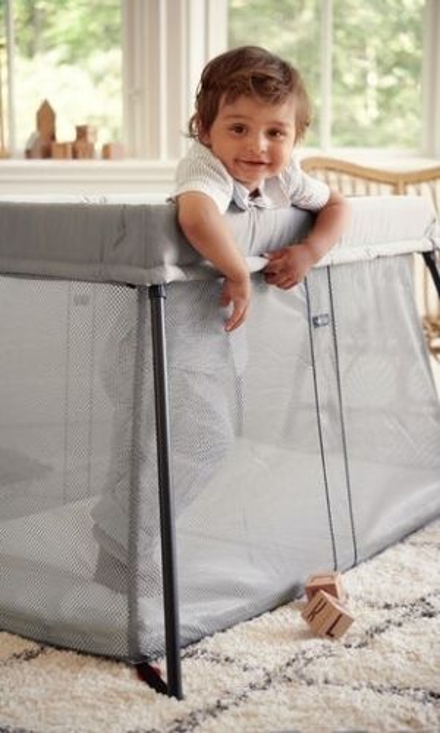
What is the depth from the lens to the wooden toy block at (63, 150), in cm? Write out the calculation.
Edge pixels: (51, 150), (73, 150)
Real size across the view ≈ 5.4 cm
Apparent size = 73 - 51 = 22 px
Focal length ≈ 1620 px
Distance = focal length × real size / apparent size = 1620 × 5.4 / 22 = 397.6 cm
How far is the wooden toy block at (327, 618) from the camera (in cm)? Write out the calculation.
Edge pixels: (309, 601), (343, 635)
Real size across the view ≈ 7.0 cm
Apparent size = √((343 - 309)² + (635 - 601)²) = 48 px
Distance = focal length × real size / apparent size = 1620 × 7.0 / 48 = 236.2 cm
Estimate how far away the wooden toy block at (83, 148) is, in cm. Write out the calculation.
Edge pixels: (73, 150), (95, 150)
Real size across the view ≈ 5.4 cm
Apparent size = 95 - 73 = 22 px
Distance = focal length × real size / apparent size = 1620 × 5.4 / 22 = 397.6 cm
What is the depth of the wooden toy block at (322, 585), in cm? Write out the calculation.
Edge pixels: (304, 591), (344, 591)
Real size across the view ≈ 6.0 cm
Apparent size = 344 - 304 = 40 px
Distance = focal length × real size / apparent size = 1620 × 6.0 / 40 = 243.0 cm
